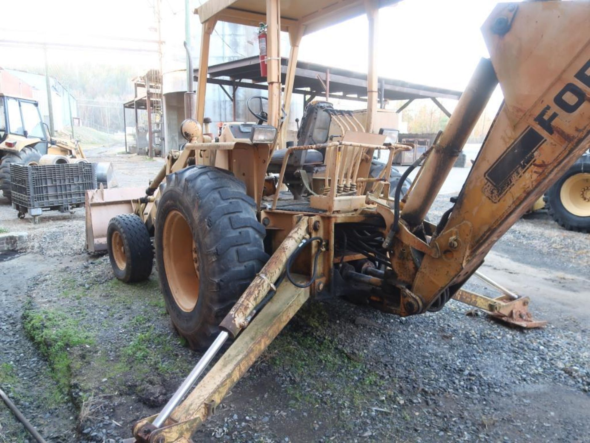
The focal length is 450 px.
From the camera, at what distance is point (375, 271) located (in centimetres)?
304

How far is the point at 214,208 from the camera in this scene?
2660 mm

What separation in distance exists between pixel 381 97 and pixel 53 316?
11628mm

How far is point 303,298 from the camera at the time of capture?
8.48 ft

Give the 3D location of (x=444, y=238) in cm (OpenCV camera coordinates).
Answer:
(77, 9, 230)

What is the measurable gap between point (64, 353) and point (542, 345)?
11.2 ft

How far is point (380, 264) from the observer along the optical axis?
3.47 metres

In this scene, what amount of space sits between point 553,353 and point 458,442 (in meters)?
1.39

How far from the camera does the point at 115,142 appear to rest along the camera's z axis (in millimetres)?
43781

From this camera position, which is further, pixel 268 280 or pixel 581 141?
pixel 268 280

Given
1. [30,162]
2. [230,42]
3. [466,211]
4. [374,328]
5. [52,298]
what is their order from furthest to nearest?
[230,42] > [30,162] > [52,298] > [374,328] > [466,211]

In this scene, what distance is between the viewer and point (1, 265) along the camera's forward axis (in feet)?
17.6

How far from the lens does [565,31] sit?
1.70 metres

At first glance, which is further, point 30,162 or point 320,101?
point 30,162

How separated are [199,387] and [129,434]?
2.03ft

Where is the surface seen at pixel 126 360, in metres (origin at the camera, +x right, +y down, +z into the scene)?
(-1.14, 0.94, 3.01)

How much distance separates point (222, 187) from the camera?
9.06 ft

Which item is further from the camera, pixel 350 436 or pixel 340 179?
pixel 340 179

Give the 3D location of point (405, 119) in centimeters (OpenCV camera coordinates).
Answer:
(862, -792, 3478)

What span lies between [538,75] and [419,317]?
7.84ft

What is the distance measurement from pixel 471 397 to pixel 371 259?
1042mm

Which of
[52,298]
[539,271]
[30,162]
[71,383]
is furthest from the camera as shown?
[30,162]

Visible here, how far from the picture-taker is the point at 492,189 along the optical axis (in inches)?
81.5
